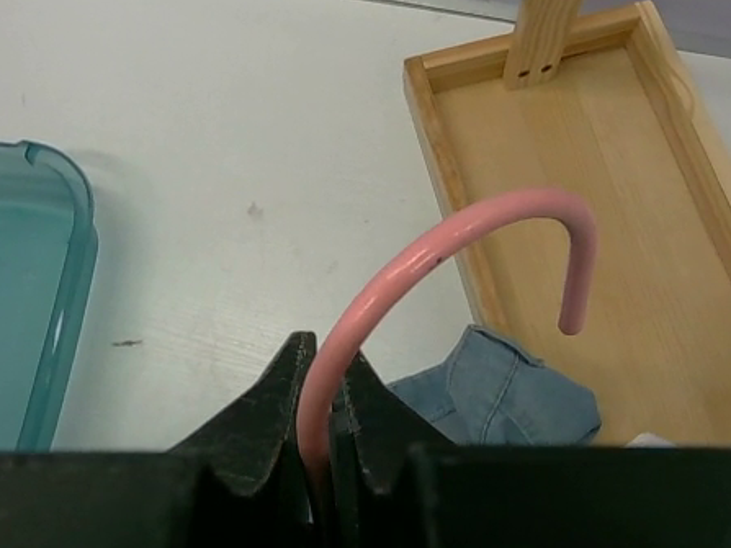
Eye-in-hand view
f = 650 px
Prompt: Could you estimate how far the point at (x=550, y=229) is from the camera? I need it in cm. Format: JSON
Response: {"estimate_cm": 59.0}

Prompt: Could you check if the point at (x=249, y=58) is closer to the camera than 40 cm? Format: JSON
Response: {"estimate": false}

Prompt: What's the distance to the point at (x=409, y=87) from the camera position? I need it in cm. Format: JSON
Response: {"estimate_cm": 59.6}

